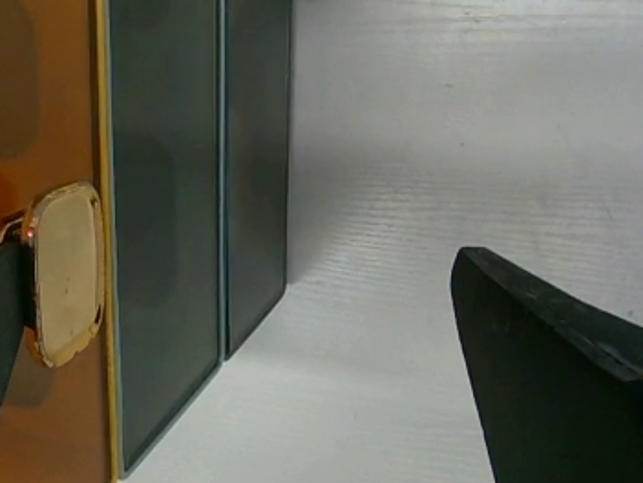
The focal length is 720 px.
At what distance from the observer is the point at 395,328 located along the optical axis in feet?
1.15

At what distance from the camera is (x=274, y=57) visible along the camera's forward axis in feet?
1.00

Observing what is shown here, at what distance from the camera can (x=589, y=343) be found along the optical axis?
0.314 ft

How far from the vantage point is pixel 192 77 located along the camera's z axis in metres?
0.23

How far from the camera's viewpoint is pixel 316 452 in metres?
0.38

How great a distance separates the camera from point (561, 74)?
0.981ft

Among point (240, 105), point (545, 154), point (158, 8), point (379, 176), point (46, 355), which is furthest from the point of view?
point (379, 176)

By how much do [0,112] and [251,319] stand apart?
189 millimetres

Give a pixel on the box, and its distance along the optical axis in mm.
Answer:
(167, 92), 210 mm

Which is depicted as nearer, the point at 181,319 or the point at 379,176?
the point at 181,319

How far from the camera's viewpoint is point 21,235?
0.14 metres

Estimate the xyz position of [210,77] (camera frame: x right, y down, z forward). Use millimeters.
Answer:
(-38, -57, 241)

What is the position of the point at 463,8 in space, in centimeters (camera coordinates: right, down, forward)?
(6.0, -9.9, 30.1)

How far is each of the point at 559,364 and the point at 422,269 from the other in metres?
0.24

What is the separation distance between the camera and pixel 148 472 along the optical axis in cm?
41.8

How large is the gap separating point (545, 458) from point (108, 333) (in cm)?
12.3

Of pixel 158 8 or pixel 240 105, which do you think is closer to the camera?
pixel 158 8

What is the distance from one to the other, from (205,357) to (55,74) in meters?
0.14
